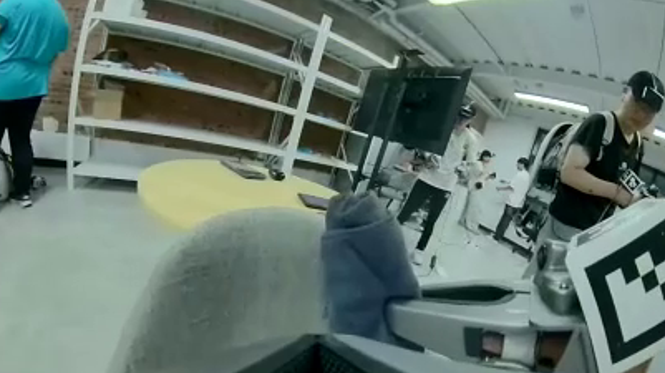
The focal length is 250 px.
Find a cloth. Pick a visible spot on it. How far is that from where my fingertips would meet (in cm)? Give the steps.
Where the fingertips would meet: at (329, 326), depth ~ 11.0 cm
Cloth: at (362, 266), depth ~ 16.9 cm
Ahead = object depth - fingertip depth = 16.9 - 11.0 = 5.9 cm
Right of the fingertips ~ 2.6 cm
Down from the fingertips ~ -1.6 cm
Distance = sqrt(ahead**2 + right**2 + down**2) = sqrt(5.9**2 + 2.6**2 + (-1.6)**2) = 6.6 cm
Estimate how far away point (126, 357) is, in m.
0.162
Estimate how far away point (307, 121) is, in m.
2.948
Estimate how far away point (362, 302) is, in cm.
17.3
